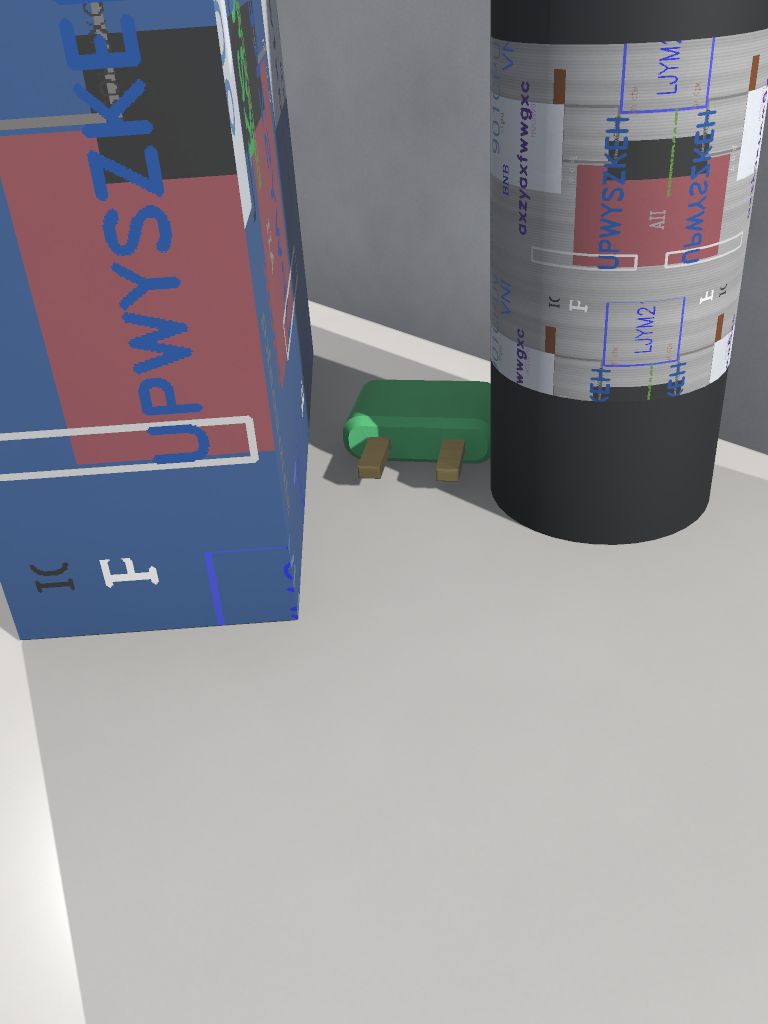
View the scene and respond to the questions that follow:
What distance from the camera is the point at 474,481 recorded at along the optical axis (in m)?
0.270

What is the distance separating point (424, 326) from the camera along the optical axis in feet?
1.186

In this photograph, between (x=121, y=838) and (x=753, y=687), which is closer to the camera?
(x=121, y=838)

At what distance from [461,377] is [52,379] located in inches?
6.89

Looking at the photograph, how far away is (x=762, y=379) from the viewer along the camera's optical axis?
0.264 m

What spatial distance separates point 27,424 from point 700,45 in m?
0.151

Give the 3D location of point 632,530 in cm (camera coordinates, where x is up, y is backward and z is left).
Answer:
(-0.5, -23.6, -6.3)

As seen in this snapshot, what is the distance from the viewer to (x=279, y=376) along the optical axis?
0.710ft

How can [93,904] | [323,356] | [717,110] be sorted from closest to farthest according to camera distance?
[93,904] → [717,110] → [323,356]

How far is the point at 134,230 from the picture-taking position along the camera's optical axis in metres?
0.171

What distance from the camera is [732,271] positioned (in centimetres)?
21.1

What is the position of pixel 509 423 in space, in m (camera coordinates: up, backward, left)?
(0.022, -0.238, -0.032)

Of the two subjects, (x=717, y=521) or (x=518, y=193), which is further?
(x=717, y=521)

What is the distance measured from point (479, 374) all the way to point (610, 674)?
0.159 m

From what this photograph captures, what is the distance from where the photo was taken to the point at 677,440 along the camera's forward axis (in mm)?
226

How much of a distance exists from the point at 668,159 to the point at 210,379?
0.102 meters

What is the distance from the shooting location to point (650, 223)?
7.71 inches
